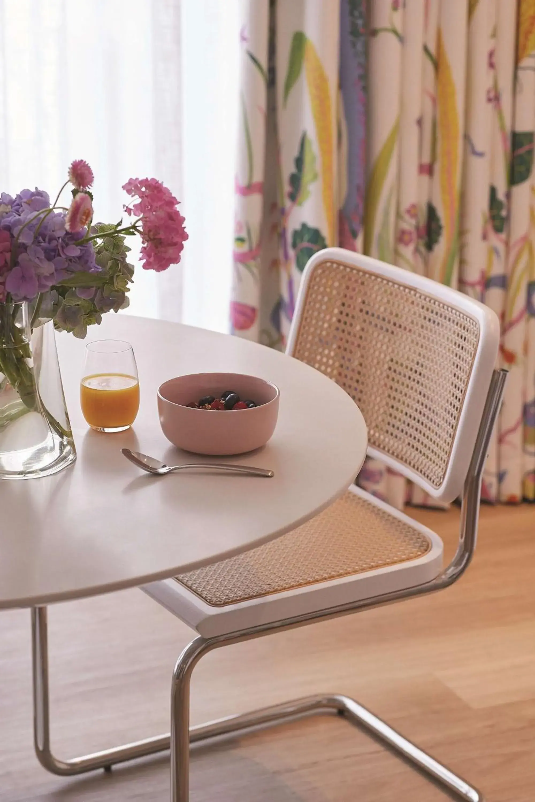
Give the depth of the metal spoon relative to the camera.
1.80 metres
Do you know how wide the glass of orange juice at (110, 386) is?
0.07 metres
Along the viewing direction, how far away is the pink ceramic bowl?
1.83 metres
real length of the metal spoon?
0.19 metres
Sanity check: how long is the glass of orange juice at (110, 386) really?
0.11 metres
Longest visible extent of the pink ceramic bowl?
0.15 metres
